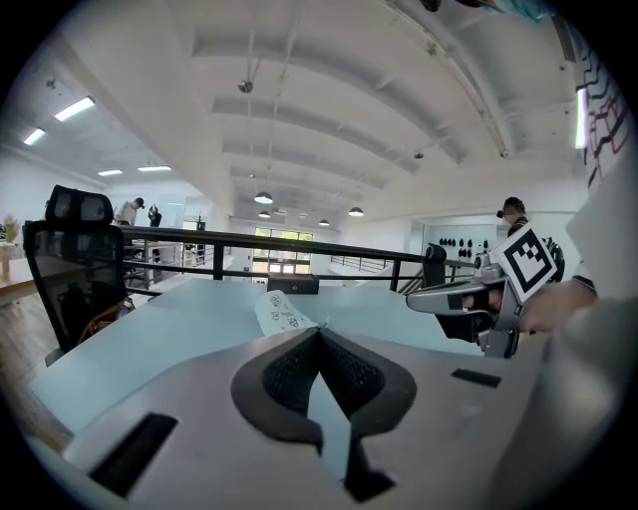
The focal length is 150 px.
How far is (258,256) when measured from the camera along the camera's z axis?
6.467m

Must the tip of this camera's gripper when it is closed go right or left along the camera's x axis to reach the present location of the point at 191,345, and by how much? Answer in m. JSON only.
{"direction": "left", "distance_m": 0.281}

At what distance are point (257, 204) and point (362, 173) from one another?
4.487 m

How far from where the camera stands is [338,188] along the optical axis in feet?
18.273

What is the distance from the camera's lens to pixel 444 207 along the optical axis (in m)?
3.805

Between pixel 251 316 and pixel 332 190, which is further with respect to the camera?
pixel 332 190

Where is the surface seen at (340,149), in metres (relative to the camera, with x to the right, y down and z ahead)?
(0.646, -3.054, 3.799)

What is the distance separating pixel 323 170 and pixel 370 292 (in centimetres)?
471.8

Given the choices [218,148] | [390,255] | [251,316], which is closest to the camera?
[251,316]

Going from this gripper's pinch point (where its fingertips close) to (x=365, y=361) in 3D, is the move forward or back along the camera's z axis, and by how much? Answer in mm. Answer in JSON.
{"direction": "back", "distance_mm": 47}

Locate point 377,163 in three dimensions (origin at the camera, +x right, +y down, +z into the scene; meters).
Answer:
(1.886, -2.933, 4.189)

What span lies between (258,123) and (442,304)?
448.3cm

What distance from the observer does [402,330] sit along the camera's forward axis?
1.403 feet

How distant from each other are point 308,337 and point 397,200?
6112 millimetres

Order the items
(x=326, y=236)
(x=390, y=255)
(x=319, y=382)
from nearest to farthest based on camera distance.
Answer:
(x=319, y=382)
(x=390, y=255)
(x=326, y=236)

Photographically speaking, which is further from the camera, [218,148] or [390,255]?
[218,148]

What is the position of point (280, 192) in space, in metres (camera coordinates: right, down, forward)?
(-1.526, -2.587, 5.817)

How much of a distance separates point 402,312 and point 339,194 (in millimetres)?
5852

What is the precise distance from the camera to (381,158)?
389.6 centimetres

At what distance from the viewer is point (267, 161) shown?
4.270 m

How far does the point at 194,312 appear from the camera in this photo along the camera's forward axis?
374 millimetres

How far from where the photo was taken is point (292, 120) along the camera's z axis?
9.020 ft

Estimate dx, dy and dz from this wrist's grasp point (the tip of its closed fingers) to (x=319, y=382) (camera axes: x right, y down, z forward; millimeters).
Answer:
(-5, 170, 111)

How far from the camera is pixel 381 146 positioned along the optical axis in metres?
3.518

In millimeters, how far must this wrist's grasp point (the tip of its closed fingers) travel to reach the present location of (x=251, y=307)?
475

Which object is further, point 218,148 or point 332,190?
point 332,190

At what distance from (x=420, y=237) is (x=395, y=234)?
1.070m
